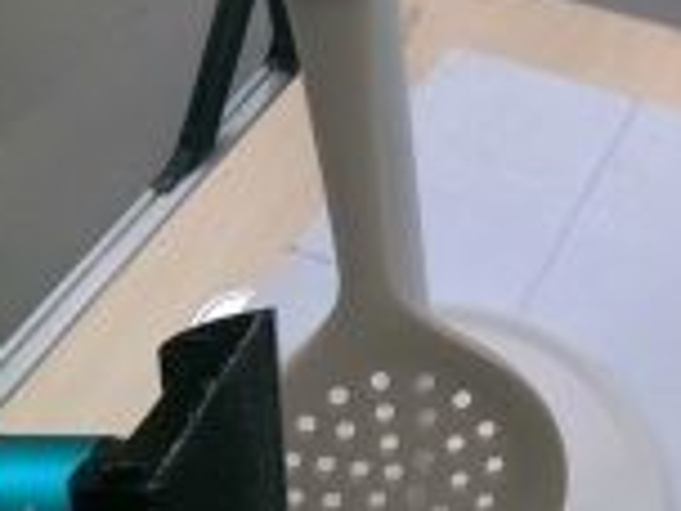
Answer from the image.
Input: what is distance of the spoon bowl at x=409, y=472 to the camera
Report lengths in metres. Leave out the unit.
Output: 0.270
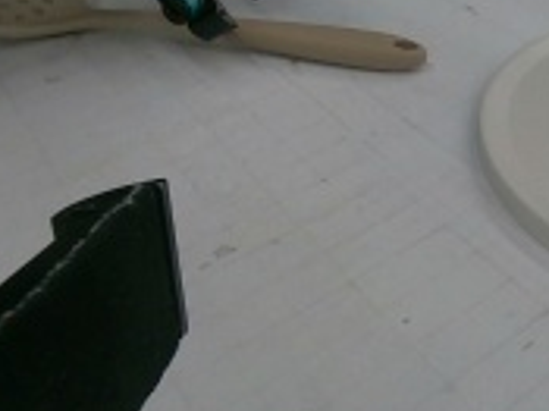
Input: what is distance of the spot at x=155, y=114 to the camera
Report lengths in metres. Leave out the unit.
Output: 0.372
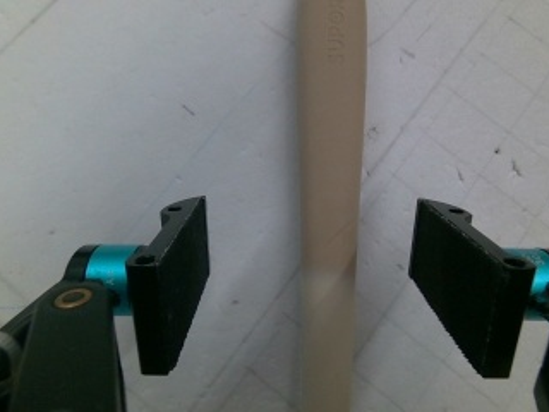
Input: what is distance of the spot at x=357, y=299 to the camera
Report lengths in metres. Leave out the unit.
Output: 0.117
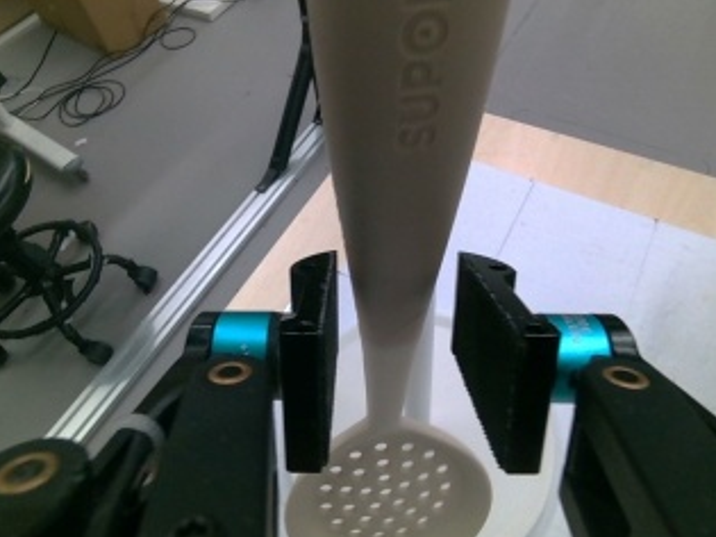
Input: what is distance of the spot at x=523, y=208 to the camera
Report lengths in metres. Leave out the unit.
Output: 0.512
